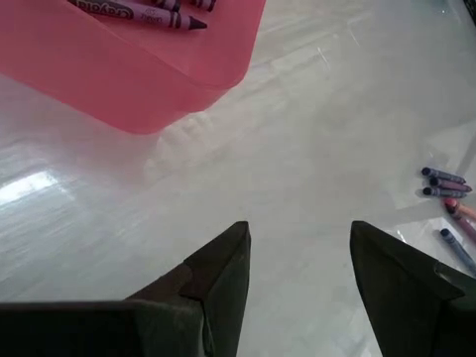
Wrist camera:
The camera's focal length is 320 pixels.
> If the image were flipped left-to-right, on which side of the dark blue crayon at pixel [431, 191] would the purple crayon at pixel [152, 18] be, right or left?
right
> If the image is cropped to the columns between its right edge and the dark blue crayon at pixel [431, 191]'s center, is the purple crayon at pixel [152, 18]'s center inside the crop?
no
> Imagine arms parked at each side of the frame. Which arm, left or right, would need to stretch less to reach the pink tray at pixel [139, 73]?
left
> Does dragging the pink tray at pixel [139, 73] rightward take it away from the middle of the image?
no
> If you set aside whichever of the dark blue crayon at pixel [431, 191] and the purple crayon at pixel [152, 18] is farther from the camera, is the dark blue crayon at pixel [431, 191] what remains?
no
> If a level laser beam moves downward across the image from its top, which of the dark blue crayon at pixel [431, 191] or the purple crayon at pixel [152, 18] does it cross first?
the purple crayon
